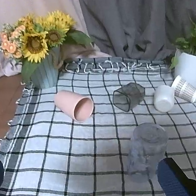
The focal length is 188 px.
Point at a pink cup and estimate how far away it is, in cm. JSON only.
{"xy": [74, 104], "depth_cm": 49.1}
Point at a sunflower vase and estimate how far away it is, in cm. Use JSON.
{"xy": [43, 51], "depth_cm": 52.7}
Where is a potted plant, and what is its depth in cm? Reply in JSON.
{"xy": [194, 61], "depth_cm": 54.1}
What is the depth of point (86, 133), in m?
0.494
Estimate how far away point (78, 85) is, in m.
0.701
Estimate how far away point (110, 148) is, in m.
0.445
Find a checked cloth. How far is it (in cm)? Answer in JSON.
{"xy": [83, 167], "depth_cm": 40.3}
